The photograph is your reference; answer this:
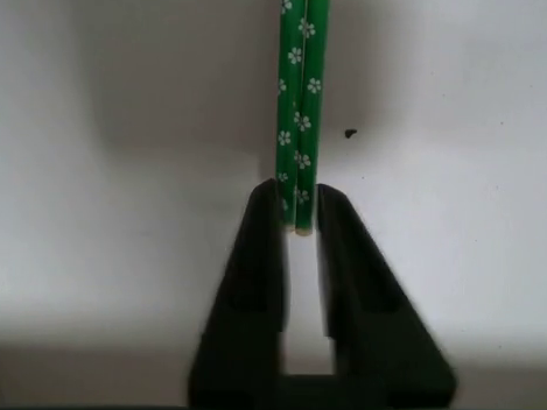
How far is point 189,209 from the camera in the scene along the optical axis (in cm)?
15.9

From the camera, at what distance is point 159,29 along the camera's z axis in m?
0.136

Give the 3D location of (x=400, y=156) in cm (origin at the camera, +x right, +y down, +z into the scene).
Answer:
(5.5, -2.1, 16.4)

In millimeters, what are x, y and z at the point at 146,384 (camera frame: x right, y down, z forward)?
(-67, 95, 198)

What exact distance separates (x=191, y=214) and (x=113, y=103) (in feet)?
0.173

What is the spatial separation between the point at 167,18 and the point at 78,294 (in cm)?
12.6

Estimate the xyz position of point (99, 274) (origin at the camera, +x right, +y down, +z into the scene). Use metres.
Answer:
(-0.079, 0.031, 0.170)

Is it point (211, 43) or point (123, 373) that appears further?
point (123, 373)

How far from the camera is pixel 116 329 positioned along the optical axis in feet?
0.600

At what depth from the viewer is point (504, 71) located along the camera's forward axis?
15.3 cm

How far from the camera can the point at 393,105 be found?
0.510ft

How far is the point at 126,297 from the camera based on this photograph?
0.577 ft

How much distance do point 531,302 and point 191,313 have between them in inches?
7.06

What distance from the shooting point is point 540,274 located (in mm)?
196

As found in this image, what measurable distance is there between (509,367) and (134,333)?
0.698ft

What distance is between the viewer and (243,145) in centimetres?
15.5

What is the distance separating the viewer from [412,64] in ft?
0.494

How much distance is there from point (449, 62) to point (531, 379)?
0.652 feet

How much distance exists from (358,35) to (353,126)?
0.113 feet
